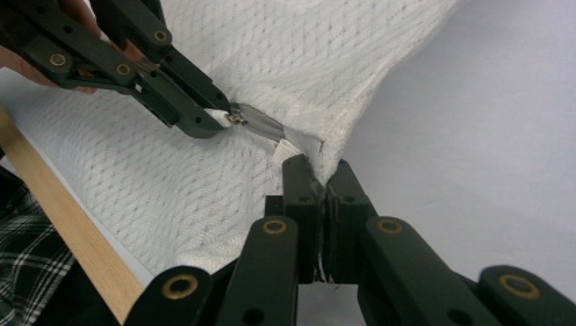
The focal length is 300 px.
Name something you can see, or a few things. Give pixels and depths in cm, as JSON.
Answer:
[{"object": "zipper", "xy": [262, 122], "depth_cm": 13.9}]

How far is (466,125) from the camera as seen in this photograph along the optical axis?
0.13 meters

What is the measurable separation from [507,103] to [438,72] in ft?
0.10

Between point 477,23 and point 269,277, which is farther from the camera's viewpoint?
point 477,23

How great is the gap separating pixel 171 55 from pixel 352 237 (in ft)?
0.39

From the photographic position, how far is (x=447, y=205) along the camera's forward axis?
0.396 feet

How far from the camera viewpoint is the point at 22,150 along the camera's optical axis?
0.731ft

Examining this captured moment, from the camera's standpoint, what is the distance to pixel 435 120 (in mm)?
132

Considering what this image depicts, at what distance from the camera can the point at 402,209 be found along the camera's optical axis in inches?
4.95

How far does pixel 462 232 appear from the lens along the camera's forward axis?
0.382ft

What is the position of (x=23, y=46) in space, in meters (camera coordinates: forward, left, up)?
(0.118, 0.106, 0.046)

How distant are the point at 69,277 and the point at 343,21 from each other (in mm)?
289

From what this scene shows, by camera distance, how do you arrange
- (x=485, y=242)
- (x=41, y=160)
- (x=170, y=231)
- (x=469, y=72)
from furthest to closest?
(x=41, y=160) > (x=170, y=231) > (x=469, y=72) > (x=485, y=242)

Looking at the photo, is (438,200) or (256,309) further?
(438,200)

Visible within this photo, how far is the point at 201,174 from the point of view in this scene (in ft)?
0.54

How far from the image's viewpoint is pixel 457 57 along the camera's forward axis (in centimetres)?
13.7

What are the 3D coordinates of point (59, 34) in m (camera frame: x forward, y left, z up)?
(0.120, 0.094, 0.053)

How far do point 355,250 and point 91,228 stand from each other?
17.6 cm
